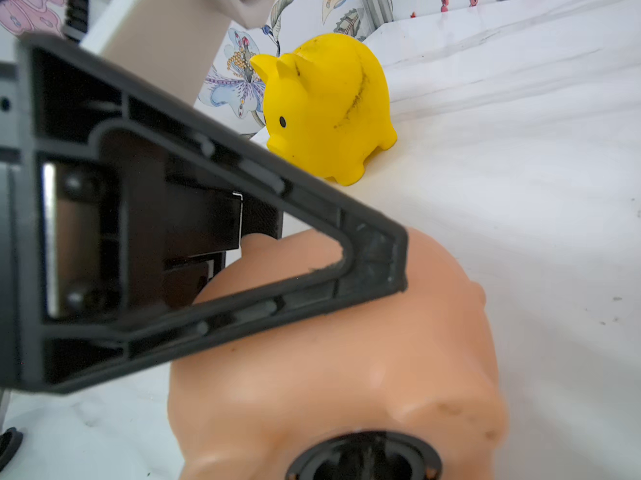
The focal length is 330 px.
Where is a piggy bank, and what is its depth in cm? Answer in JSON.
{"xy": [326, 100], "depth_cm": 24.2}
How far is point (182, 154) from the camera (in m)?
0.067
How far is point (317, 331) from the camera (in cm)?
7.5
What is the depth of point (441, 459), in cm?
8.3
